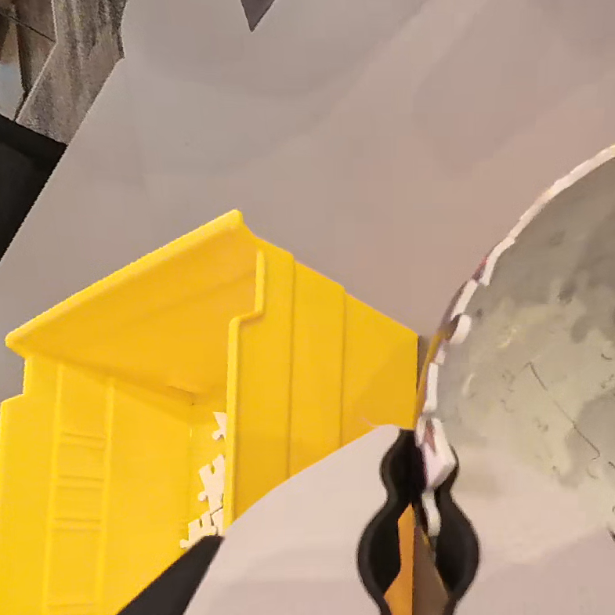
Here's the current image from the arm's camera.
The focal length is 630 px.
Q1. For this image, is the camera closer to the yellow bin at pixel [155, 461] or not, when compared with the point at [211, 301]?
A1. Nope.

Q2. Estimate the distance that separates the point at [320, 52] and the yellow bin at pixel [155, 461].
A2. ~10 in.

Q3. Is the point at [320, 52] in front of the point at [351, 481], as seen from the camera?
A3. Nope.

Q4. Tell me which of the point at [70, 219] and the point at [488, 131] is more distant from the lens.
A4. The point at [70, 219].

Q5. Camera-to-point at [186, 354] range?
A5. ~14 in.

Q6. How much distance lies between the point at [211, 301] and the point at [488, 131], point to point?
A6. ~5 in.

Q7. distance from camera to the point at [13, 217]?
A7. ~43 in.

